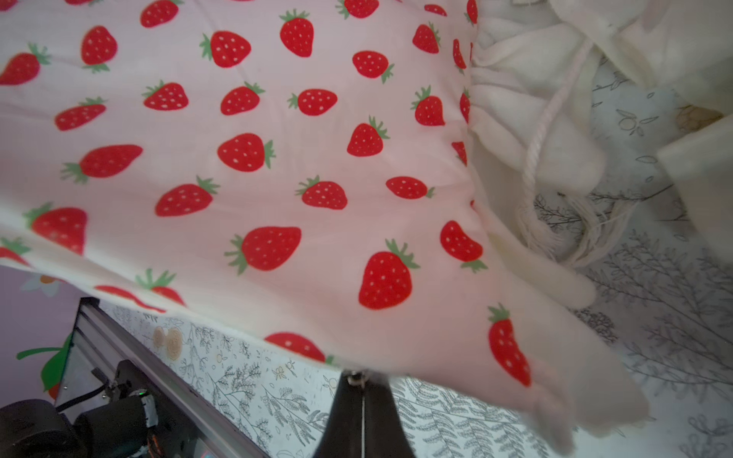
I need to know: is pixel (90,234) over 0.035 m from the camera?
Yes.
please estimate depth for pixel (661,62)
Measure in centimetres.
13.2 cm.
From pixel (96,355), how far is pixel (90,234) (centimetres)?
57.7 cm.
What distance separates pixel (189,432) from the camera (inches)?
11.5 in.
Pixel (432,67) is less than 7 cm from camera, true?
No.
